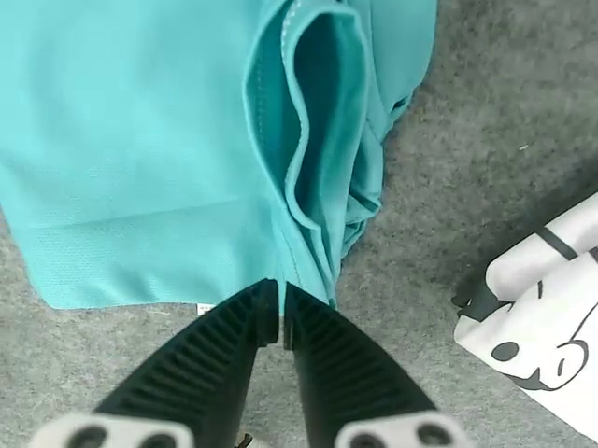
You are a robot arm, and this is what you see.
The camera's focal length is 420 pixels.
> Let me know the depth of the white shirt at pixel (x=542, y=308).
17.0 centimeters
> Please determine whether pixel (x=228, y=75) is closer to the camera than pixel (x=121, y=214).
yes
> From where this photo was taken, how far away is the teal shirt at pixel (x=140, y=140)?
18.1 centimeters
